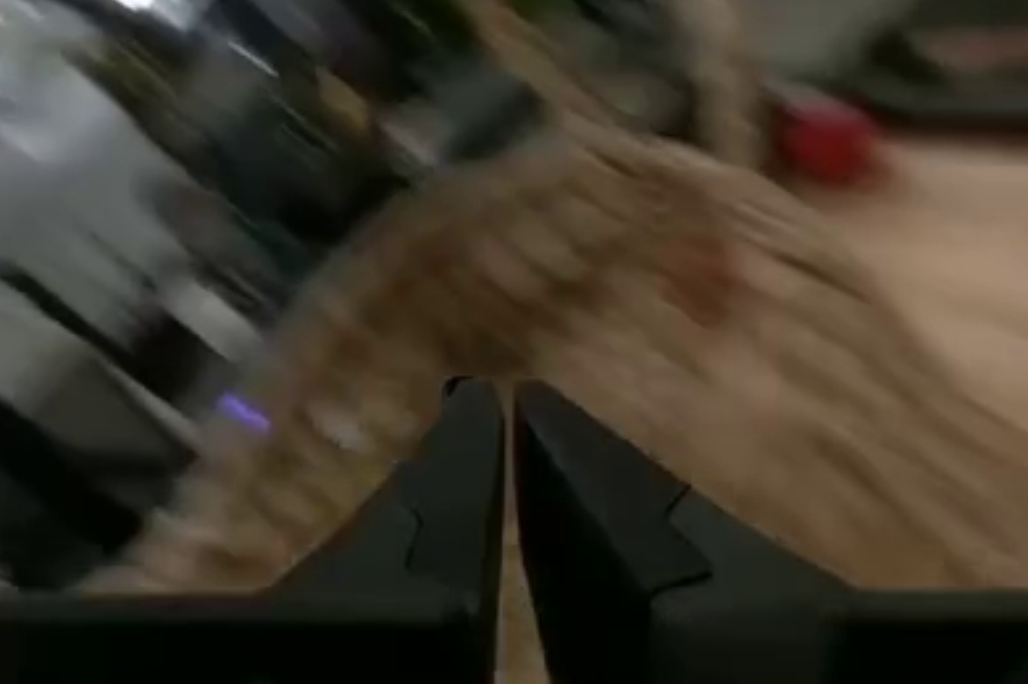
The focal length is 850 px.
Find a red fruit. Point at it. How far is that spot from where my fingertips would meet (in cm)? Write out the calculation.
Where the fingertips would meet: at (514, 412), depth ≈ 10.9 cm
Red fruit: at (826, 140), depth ≈ 62.2 cm
Ahead = object depth − fingertip depth = 62.2 − 10.9 = 51.3 cm
Right of the fingertips ≈ 27.9 cm
Down from the fingertips ≈ -11.1 cm
Total distance = √(ahead² + right² + down²) = √(51.3² + 27.9² + (-11.1)²) = 59.4 cm
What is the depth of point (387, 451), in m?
0.469
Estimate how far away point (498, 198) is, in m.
0.392
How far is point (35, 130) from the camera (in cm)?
494.1
